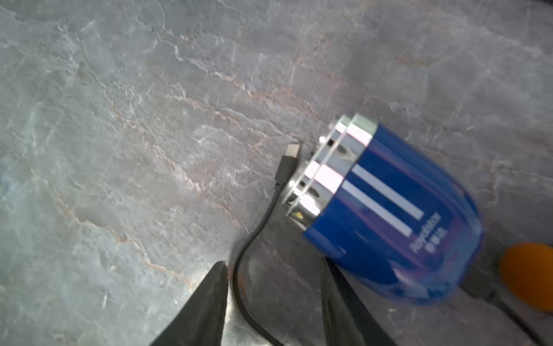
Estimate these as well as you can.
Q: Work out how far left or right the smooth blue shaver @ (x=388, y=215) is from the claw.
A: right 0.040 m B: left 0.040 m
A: A
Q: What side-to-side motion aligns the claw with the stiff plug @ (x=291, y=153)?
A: Right 0.010 m.
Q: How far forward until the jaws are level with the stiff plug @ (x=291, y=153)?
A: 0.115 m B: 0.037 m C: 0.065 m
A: B
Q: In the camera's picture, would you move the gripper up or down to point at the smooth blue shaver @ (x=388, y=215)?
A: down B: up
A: B
